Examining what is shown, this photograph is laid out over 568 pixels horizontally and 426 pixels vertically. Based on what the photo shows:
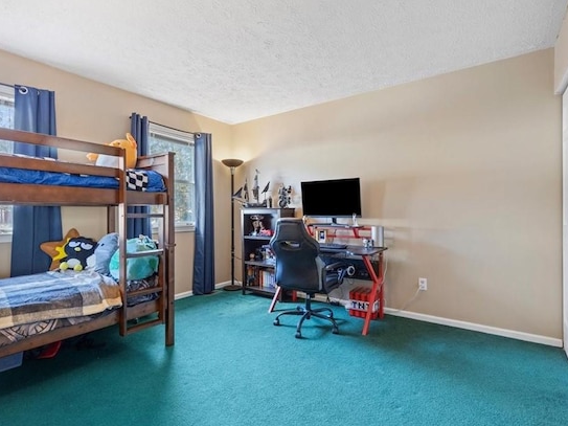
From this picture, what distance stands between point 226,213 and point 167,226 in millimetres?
2104

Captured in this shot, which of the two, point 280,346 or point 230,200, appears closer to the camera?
point 280,346

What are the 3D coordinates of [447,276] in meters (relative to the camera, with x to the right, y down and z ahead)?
(1.59, 0.62, 3.12)

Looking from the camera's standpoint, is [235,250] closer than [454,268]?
No

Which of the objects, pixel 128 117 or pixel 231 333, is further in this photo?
pixel 128 117

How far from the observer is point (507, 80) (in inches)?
111

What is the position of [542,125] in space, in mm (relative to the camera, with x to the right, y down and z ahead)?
(2144, -728, 2680)

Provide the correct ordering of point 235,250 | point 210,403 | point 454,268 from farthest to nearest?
1. point 235,250
2. point 454,268
3. point 210,403

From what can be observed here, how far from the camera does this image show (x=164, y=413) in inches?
67.9

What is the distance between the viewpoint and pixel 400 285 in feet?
11.1

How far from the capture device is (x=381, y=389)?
1.99 metres

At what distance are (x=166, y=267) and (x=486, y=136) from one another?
10.0ft

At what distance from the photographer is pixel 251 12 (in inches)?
83.9

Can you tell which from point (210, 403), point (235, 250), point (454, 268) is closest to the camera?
point (210, 403)

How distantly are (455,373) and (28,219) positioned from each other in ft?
11.5

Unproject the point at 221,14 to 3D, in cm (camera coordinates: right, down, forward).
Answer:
(-43, -134, 215)

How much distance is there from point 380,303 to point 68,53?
3.70m

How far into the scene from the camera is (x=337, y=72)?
10.1ft

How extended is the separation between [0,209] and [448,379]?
3.67 meters

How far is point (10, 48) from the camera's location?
2.59m

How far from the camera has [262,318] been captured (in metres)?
3.29

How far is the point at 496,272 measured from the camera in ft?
9.45

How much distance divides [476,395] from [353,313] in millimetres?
1464
